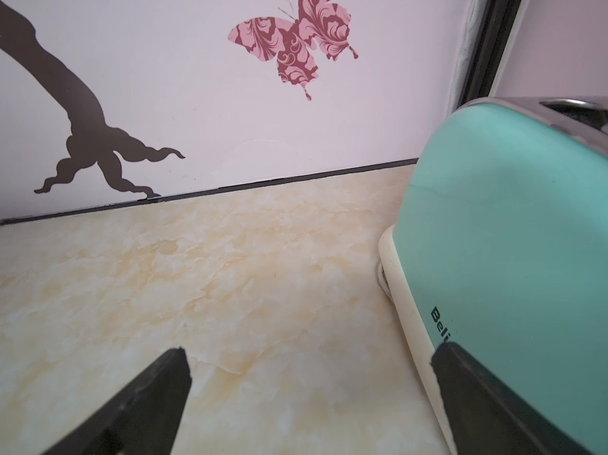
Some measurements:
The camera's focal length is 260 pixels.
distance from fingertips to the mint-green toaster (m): 0.116
